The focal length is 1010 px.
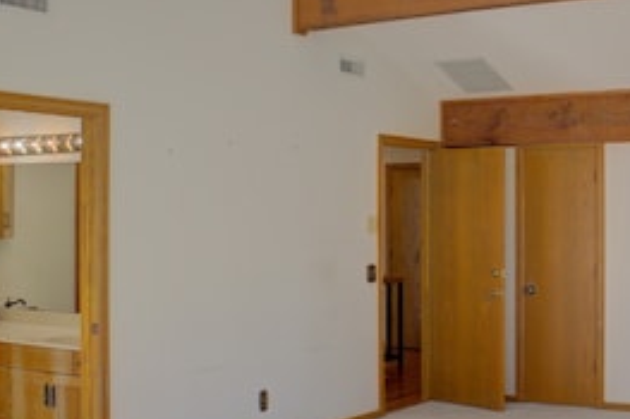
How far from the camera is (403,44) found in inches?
282

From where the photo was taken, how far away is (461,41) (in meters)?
6.98

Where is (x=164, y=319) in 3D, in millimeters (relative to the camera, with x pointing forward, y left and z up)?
(5660, 790, -592)

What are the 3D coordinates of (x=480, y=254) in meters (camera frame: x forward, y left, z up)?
(7.47, -1.23, -0.34)

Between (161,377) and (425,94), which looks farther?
(425,94)

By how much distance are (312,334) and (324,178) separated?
1016mm

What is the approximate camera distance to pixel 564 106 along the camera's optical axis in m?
7.43

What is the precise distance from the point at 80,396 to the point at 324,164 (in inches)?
84.8

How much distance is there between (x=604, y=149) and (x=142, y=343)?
3.72 meters

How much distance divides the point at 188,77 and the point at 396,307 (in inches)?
192

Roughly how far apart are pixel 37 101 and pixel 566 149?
4019 millimetres

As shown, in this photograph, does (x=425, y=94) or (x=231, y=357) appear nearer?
(x=231, y=357)

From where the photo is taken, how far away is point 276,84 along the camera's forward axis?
6.35 meters

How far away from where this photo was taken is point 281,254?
6.38 m

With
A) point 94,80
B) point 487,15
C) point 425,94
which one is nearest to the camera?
point 94,80

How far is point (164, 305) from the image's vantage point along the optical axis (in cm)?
566

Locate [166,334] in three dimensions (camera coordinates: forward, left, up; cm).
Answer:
(567, 78, -67)

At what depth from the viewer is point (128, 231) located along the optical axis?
5475 millimetres

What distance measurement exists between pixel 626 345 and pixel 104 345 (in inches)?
152

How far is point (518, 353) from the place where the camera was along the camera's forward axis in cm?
772

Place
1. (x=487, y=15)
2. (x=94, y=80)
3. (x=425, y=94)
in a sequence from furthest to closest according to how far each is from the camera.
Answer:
(x=425, y=94)
(x=487, y=15)
(x=94, y=80)

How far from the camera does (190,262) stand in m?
5.80
